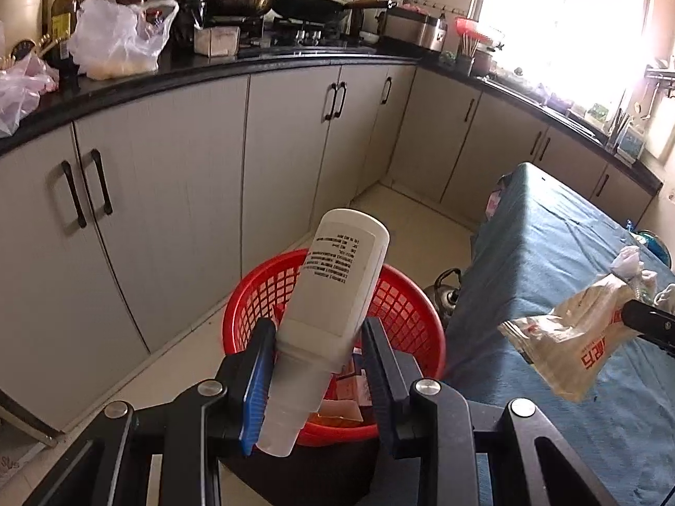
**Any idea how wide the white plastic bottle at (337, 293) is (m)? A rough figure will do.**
Just about 0.03m.

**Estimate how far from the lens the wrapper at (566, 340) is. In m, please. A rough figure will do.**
It's 0.13m away.

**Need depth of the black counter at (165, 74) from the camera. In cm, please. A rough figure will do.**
Its depth is about 45cm.

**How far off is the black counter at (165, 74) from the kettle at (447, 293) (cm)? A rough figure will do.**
About 103cm.

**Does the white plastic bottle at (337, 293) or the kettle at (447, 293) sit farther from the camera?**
That would be the kettle.

